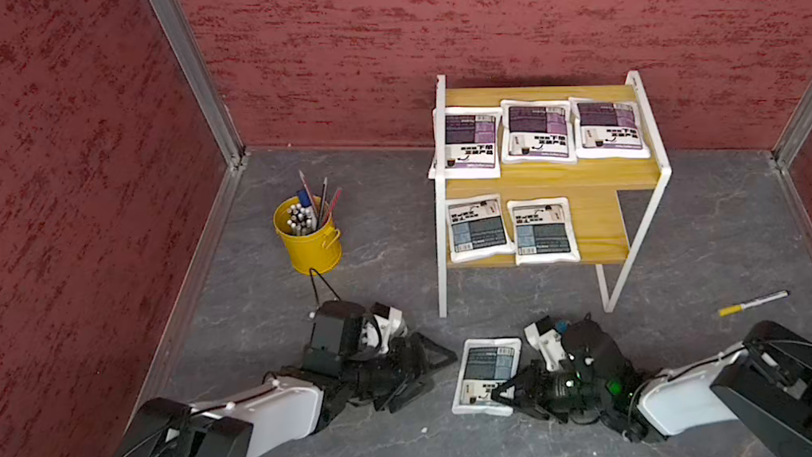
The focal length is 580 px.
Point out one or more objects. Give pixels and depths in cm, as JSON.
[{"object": "purple coffee bag", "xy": [472, 133], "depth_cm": 77.0}, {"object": "pens in bucket", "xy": [310, 212], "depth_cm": 100.0}]
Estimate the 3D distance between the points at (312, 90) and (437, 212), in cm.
54.2
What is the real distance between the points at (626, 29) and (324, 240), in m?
0.652
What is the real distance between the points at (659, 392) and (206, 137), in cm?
99.9
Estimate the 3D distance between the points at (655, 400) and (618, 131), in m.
0.341
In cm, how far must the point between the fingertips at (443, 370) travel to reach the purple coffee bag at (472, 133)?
36.7
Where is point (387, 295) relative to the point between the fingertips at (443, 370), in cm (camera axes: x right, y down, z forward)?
-10.8, -9.2, 13.9
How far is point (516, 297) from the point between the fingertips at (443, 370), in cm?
20.2
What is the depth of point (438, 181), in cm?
71.5
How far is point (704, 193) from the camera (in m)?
1.174
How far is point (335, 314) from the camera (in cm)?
72.7
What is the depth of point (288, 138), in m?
1.257
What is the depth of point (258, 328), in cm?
96.4
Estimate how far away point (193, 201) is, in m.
1.125
